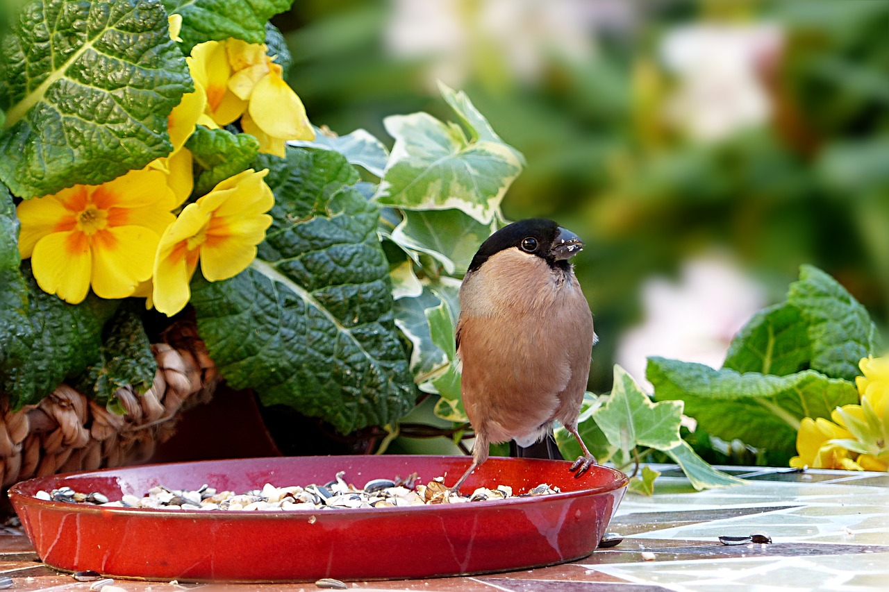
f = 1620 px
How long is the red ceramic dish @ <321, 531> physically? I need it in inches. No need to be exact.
8in.
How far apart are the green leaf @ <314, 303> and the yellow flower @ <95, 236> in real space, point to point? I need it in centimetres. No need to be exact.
10cm.
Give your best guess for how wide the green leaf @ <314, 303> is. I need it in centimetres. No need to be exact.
8cm.
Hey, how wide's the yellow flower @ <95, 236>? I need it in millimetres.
61mm.
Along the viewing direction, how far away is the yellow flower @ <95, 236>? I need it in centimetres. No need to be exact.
65cm.
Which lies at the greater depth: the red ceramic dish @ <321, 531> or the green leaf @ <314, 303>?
The green leaf.
